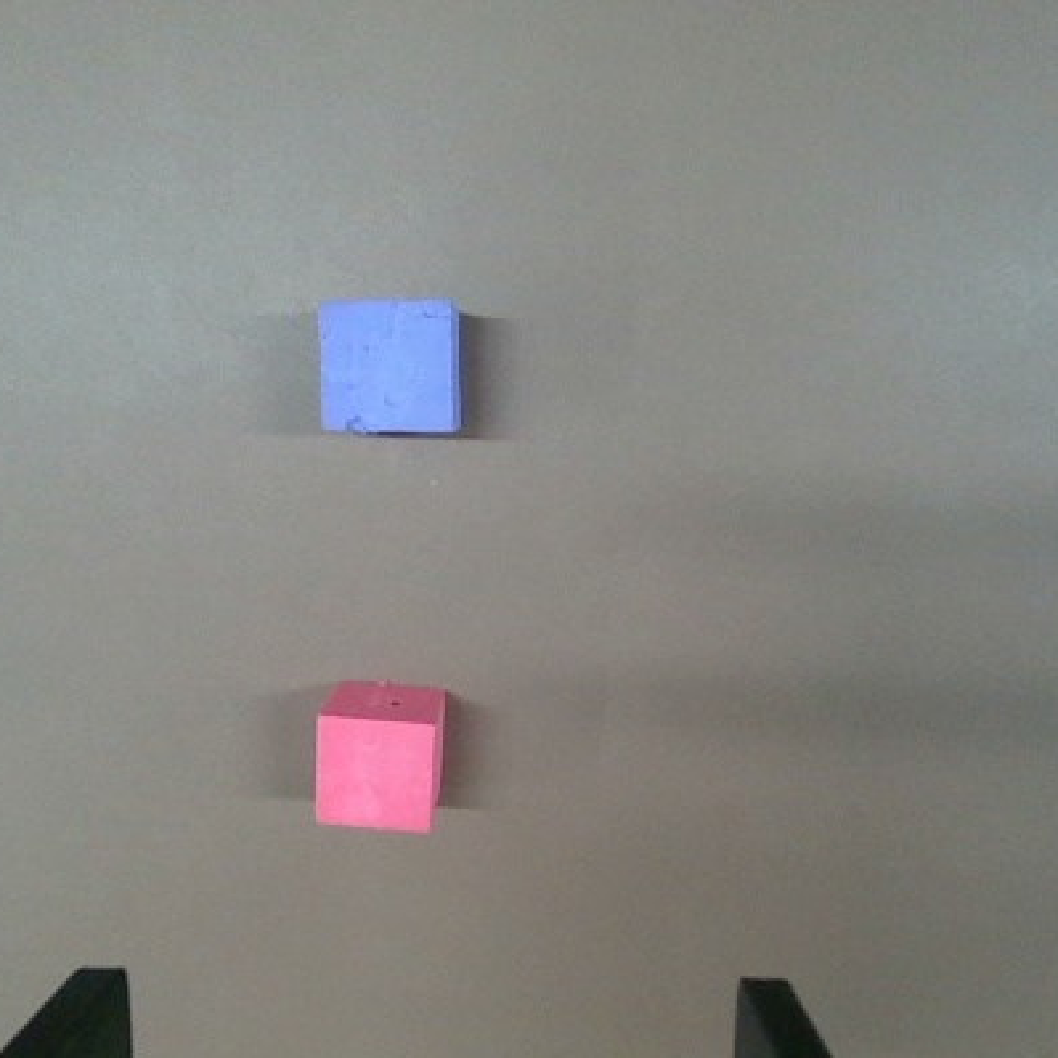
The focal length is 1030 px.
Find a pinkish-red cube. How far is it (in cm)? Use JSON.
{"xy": [380, 730], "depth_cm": 51.8}
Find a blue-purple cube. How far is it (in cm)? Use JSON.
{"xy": [388, 351], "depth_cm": 47.3}
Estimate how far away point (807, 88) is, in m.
0.492
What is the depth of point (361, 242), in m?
0.517
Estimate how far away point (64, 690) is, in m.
0.582
